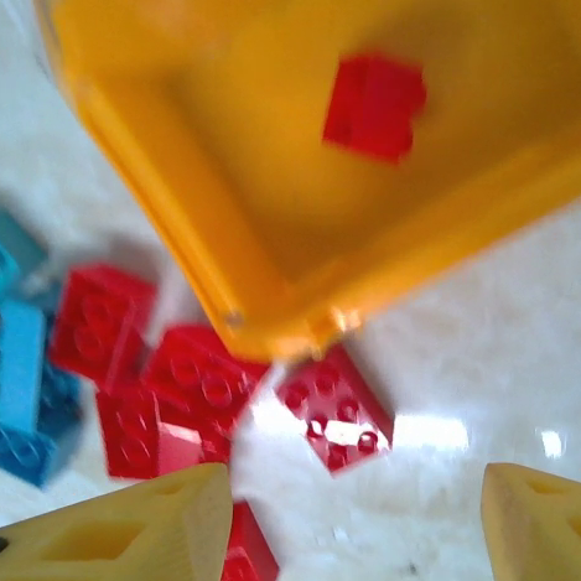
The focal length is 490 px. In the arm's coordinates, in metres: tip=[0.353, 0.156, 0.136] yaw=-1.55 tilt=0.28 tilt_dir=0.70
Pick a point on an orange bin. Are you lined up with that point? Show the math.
Orange bin: at (296, 234)
Going straight down, the gripper lands at: (404, 317)
Error right in the image ≈ -0.046 m
Error up in the image ≈ 0.036 m
Image right, in the arm's axes = (cos(yaw), sin(yaw)) = (cos(-1.55), sin(-1.55)) = (0.021, -1.000)
Image up, in the arm's axes = (-sin(yaw), cos(yaw)) = (1.000, 0.021)
Move = error right × image right + error up × image up = -0.046 × (0.021, -1.000) + 0.036 × (1.000, 0.021) = (0.035, 0.047) m
Target = tip + move = (0.353, 0.156) + (0.035, 0.047) = (0.388, 0.203) m
Length of the move = √(0.035² + 0.047²) = 0.059 m
Lined up (within 0.02 m)? 0.059 ≥ 0.02, so no
